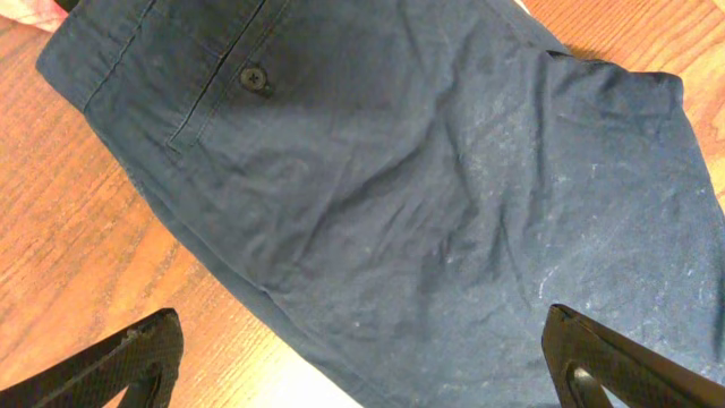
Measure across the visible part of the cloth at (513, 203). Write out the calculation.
Actual size: about 39.7 cm
Edges: (150, 203), (716, 203)
Size in the image = 716 - 150 = 566 px
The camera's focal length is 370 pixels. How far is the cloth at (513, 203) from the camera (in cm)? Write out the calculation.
Distance from the camera = focal length * actual size / size in the image = 370 * 39.7 / 566 = 26.0 cm
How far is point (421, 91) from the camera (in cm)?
24.2
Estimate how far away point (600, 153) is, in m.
0.253
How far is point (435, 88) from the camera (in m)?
0.242
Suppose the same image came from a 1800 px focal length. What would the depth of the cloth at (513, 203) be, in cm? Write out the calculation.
Distance from the camera = focal length * actual size / size in the image = 1800 * 39.7 / 566 = 126.3 cm
